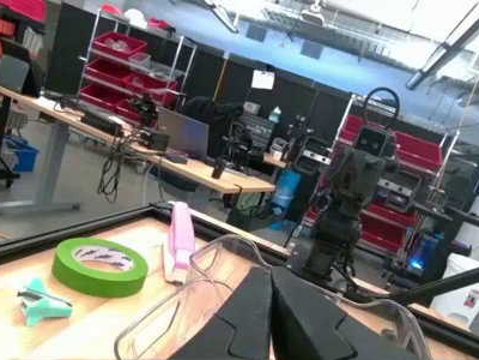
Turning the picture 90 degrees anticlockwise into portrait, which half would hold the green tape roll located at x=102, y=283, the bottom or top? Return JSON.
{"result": "bottom"}
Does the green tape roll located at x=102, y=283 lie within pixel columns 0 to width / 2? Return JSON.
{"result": "yes"}
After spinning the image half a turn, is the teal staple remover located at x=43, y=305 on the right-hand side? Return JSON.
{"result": "yes"}
